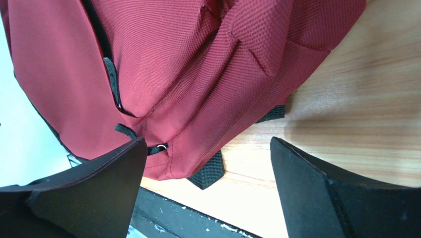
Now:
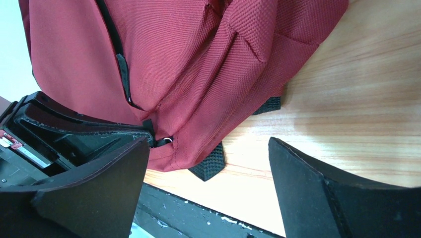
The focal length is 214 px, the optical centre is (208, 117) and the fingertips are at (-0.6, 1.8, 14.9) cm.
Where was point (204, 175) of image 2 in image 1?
[202, 183]
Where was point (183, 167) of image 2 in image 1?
[179, 177]
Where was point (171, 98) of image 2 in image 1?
[164, 104]
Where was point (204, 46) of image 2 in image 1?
[201, 52]
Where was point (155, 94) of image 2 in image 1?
[147, 101]
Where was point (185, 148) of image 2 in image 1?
[182, 157]
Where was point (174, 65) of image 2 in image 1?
[166, 72]
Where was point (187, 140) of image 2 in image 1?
[184, 148]
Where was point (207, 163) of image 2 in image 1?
[205, 171]
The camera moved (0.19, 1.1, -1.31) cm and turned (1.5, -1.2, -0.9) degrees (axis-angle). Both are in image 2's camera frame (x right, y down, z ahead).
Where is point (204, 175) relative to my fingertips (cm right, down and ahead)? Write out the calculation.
In image 1: (202, 183)
Lens distortion: small
Corrected for the turn = (202, 183) rotated by (-1.5, 1.2, 0.9) degrees = (205, 189)
Disparity in y = 189 - 175 = 14 px
Pixels from centre = 189 - 117 = 72 px
Depth = (focal length * move down - pixels from centre * move ahead) / disparity = (214 * 1.1 - 72 * (-1.31)) / 14 = (235.4 - (-94.32)) / 14 = 329.72 / 14 = 23.6 cm
Right of the camera = (x - centre x) * depth / focal length = (204 - 208) * 23.6 / 214 = -0.4 cm
Down from the camera = (y - centre y) * depth / focal length = (175 - 117) * 23.6 / 214 = 6.4 cm
Offset = (right, down, depth) - fingertips = (-0.4, 6.4, 23.6) - (-0.6, 1.8, 14.9) = (0.2, 4.6, 8.7) cm
Between the fingers? no
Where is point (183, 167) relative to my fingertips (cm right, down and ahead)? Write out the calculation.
In image 1: (179, 177)
Lens distortion: small
Corrected for the turn = (179, 177) rotated by (-1.5, 1.2, 0.9) degrees = (182, 182)
Disparity in y = 182 - 167 = 15 px
Pixels from centre = 182 - 117 = 65 px
Depth = (focal length * move down - pixels from centre * move ahead) / disparity = (214 * 1.1 - 65 * (-1.31)) / 15 = (235.4 - (-85.15)) / 15 = 320.55 / 15 = 21.4 cm
Right of the camera = (x - centre x) * depth / focal length = (183 - 208) * 21.4 / 214 = -2.5 cm
Down from the camera = (y - centre y) * depth / focal length = (167 - 117) * 21.4 / 214 = 5.0 cm
Offset = (right, down, depth) - fingertips = (-2.5, 5.0, 21.4) - (-0.6, 1.8, 14.9) = (-1.9, 3.2, 6.5) cm
Between the fingers? no
